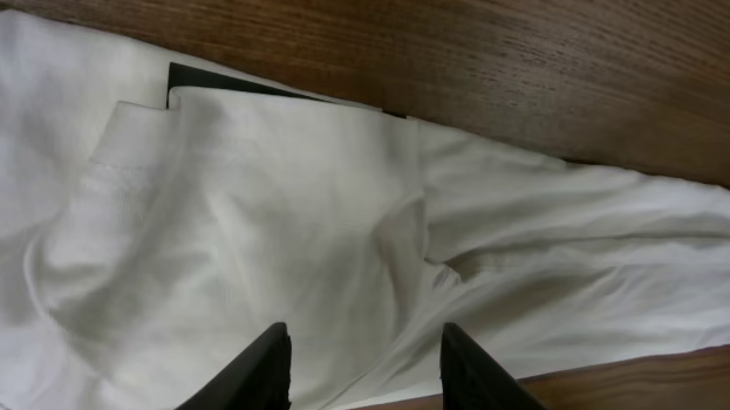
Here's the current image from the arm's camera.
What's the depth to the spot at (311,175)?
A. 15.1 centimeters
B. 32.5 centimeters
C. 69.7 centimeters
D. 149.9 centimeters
A
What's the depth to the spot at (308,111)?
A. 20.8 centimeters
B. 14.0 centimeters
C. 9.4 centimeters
B
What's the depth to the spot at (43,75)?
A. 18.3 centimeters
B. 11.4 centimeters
B
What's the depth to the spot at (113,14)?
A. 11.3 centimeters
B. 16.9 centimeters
A
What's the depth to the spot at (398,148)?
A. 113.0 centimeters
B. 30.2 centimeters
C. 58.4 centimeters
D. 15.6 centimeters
D
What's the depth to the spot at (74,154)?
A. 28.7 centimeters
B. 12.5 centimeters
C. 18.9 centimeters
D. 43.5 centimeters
B
